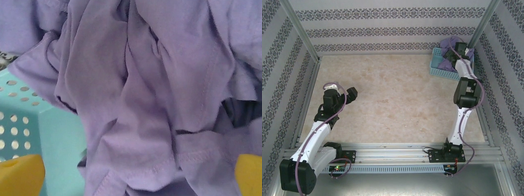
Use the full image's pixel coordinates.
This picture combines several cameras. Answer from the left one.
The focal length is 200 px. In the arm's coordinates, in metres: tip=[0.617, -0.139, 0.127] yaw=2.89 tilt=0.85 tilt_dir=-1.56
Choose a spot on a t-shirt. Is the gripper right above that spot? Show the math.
T-shirt: at (143, 68)
Spot straight below the gripper: (162, 164)
Offset right in the picture ≈ -0.004 m
Offset up in the picture ≈ 0.064 m
Picture right, in the arm's axes = (cos(yaw), sin(yaw)) = (cos(2.89), sin(2.89)) = (-0.969, 0.249)
Picture up, in the arm's axes = (-sin(yaw), cos(yaw)) = (-0.249, -0.969)
Move = offset right * picture right + offset up * picture up = -0.004 * (-0.969, 0.249) + 0.064 * (-0.249, -0.969) = (-0.012, -0.063) m
Target = tip + move = (0.617, -0.139) + (-0.012, -0.063) = (0.605, -0.202) m
Length of the move = sqrt((-0.012)^2 + (-0.063)^2) = 0.064 m
Lined up (within 0.02 m)? 0.064 >= 0.02, so no
